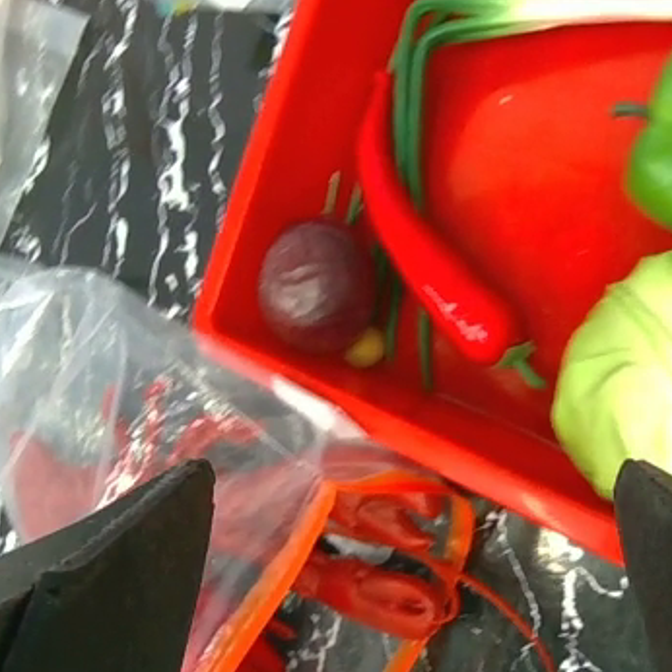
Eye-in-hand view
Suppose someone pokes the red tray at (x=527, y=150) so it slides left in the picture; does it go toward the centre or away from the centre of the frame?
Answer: toward the centre
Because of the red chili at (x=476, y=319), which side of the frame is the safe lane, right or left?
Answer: left
